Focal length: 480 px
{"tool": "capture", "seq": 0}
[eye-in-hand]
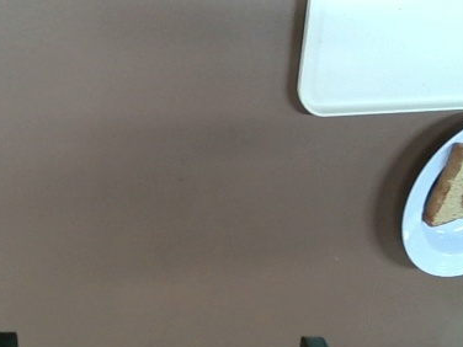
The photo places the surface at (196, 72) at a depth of 0.456 m.
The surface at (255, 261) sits 0.569 m from the camera.
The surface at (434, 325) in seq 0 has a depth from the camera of 0.730 m.
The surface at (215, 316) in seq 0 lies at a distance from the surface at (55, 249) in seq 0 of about 0.214 m.
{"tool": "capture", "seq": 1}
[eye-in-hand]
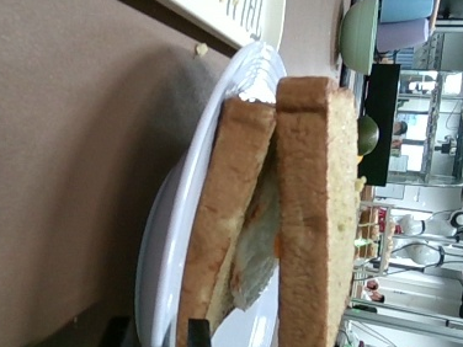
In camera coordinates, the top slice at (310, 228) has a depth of 0.184 m.
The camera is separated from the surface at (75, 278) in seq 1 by 0.151 m.
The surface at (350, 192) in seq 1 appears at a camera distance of 0.239 m.
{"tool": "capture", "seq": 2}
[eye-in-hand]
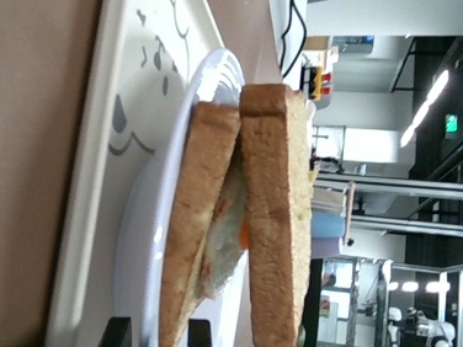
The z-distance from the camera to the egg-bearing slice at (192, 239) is 0.182 m.
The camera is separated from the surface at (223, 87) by 0.251 m.
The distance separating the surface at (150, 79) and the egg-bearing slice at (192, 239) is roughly 0.096 m.
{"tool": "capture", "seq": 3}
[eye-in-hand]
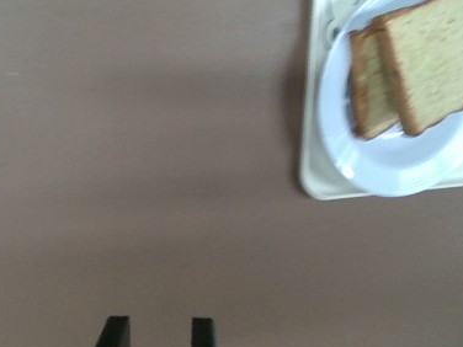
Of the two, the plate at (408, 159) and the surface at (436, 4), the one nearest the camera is the surface at (436, 4).
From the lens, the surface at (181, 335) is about 0.519 m away.
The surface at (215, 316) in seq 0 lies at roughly 0.580 m from the camera.
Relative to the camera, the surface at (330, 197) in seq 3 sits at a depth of 0.539 m.
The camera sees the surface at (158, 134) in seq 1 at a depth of 0.200 m.
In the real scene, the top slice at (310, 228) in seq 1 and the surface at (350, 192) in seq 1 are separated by 0.063 m, point to point.
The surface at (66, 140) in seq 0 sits 0.437 m from the camera.
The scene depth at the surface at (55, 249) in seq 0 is 0.475 m.
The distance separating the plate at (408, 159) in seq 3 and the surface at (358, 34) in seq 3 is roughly 0.174 m.
